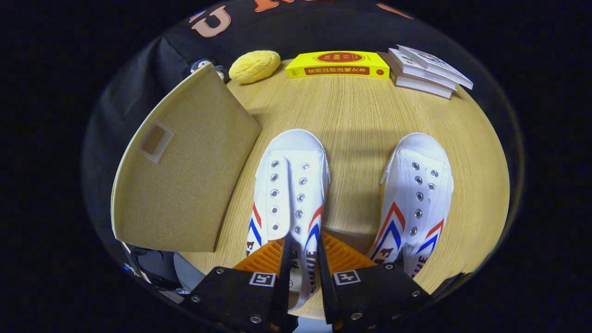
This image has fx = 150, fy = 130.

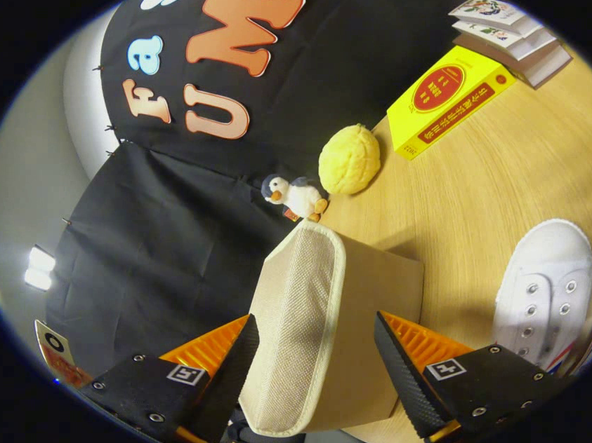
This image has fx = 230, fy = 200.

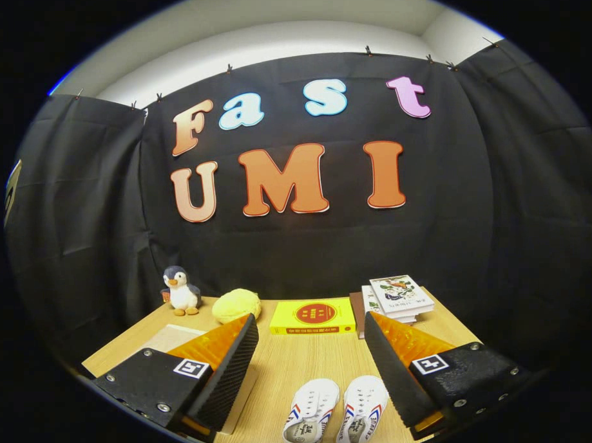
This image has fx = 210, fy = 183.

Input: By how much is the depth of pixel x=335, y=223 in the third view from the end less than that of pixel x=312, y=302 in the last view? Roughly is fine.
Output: 51 centimetres.
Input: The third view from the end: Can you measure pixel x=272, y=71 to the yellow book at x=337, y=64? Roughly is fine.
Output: Approximately 21 centimetres.
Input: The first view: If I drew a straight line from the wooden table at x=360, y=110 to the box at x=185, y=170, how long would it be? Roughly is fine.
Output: Approximately 28 centimetres.
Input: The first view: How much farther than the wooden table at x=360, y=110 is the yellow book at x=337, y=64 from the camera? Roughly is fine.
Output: Approximately 4 centimetres.
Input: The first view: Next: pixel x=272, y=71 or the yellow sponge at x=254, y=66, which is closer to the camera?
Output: The yellow sponge at x=254, y=66.
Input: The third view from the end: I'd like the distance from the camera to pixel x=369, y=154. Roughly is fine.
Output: Approximately 19 centimetres.
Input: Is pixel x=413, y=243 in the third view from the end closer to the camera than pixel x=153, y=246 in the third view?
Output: Yes.
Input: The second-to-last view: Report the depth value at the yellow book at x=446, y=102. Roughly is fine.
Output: Approximately 24 centimetres.
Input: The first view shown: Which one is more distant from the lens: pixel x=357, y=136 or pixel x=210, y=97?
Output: Pixel x=357, y=136.
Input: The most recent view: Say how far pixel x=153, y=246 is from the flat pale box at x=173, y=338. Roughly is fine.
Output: Approximately 83 centimetres.
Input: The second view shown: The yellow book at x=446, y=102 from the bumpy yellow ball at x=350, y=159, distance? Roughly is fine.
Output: Approximately 23 centimetres.
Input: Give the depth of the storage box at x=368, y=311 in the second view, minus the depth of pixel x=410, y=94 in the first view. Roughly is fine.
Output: -3 centimetres.
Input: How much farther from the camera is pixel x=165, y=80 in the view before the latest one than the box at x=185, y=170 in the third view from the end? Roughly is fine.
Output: 48 centimetres.
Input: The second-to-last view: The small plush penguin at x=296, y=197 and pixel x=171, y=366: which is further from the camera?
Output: The small plush penguin at x=296, y=197.
